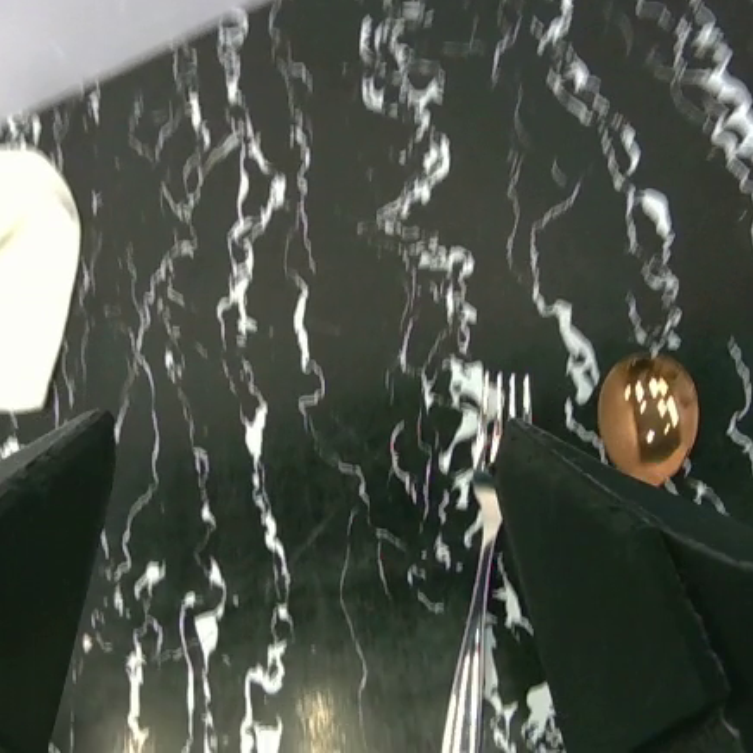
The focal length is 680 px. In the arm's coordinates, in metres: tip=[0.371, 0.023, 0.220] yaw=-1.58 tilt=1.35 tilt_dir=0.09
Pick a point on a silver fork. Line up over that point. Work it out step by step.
Silver fork: at (472, 658)
Where the gripper would land: (480, 561)
Gap right in the picture ≈ -0.009 m
Gap up in the picture ≈ -0.042 m
Picture right, in the arm's axes = (cos(yaw), sin(yaw)) = (cos(-1.58), sin(-1.58)) = (-0.009, -1.000)
Picture up, in the arm's axes = (-sin(yaw), cos(yaw)) = (1.000, -0.009)
Move = gap right × picture right + gap up × picture up = -0.009 × (-0.009, -1.000) + (-0.042) × (1.000, -0.009) = (-0.042, 0.009) m
New position = tip + move = (0.371, 0.023) + (-0.042, 0.009) = (0.329, 0.032) m
Distance to move = √((-0.042)² + 0.009²) = 0.043 m
Lined up before moving (within 0.02 m)? 0.043 ≥ 0.02, so no
